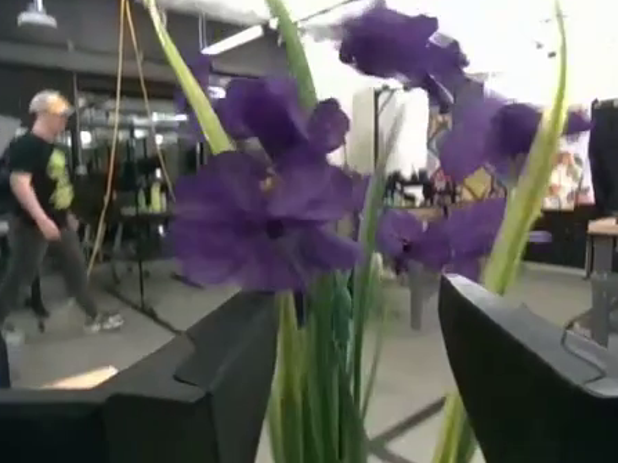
1. How far back from the lens is the spot at pixel <575, 248>? Measure in m. Tell me briefly.
Close to 4.06 m.
2. Depth estimate for the spot at pixel <133, 25>, please. Measure in m. Answer in a sentence.
Its depth is about 4.12 m.
3. How far is the spot at pixel <125, 173> away from the spot at pixel <606, 225>? Measure in m. Tell me briefly.
About 3.71 m apart.
